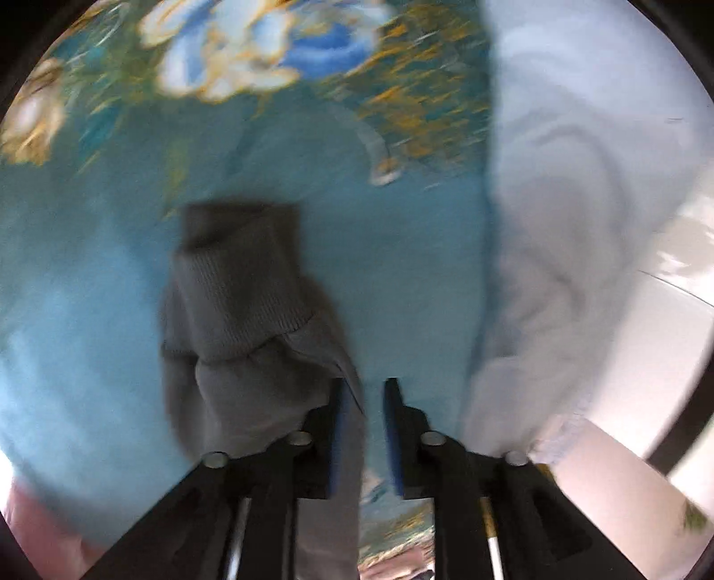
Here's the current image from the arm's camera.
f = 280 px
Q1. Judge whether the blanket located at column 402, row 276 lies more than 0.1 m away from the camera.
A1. Yes

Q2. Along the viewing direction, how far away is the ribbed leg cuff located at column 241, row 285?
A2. About 0.154 m

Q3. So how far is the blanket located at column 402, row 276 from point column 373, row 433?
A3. About 0.157 m

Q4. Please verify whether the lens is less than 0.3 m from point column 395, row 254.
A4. Yes

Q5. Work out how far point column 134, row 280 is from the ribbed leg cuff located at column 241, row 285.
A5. About 0.092 m

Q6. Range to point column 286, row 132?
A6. About 0.154 m

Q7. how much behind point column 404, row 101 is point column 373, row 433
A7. About 0.086 m

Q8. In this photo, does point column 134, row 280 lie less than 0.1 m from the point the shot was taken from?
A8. No

